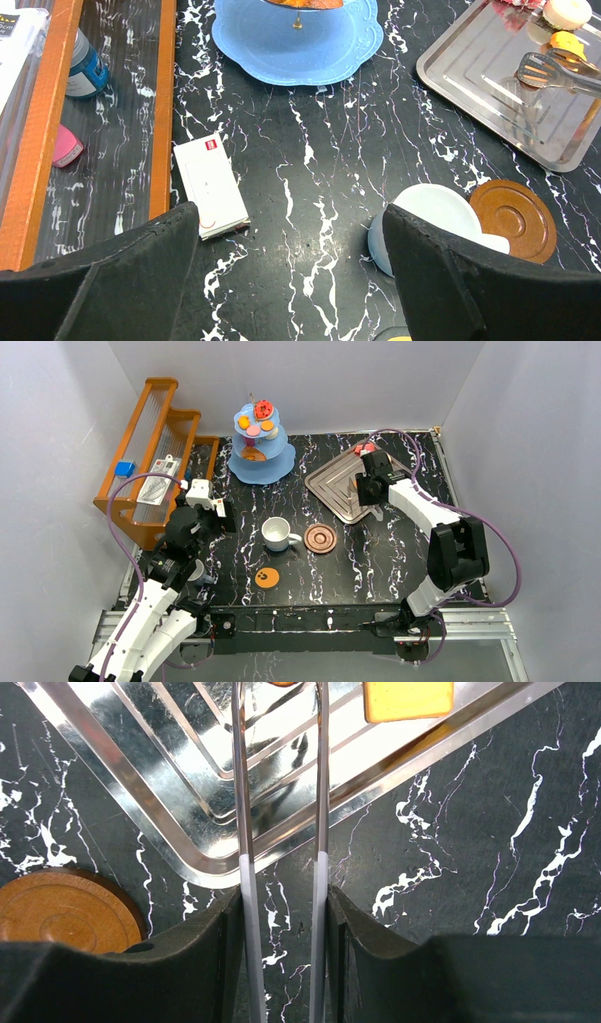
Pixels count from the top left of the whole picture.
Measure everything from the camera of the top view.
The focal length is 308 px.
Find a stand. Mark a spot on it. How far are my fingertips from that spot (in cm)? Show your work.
Where the fingertips would meet: at (289, 209), depth ≈ 14.9 cm
Stand: at (297, 49), depth ≈ 46.0 cm
Ahead = object depth − fingertip depth = 46.0 − 14.9 = 31.1 cm
Right of the fingertips ≈ 0.7 cm
Down from the fingertips ≈ -20.3 cm
Total distance = √(ahead² + right² + down²) = √(31.1² + 0.7² + (-20.3)²) = 37.1 cm
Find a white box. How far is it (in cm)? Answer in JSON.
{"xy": [210, 186], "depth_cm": 33.8}
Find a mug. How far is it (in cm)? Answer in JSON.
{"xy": [429, 209], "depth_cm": 29.4}
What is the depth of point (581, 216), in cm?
38.9
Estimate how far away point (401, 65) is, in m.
0.468
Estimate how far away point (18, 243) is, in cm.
18.7
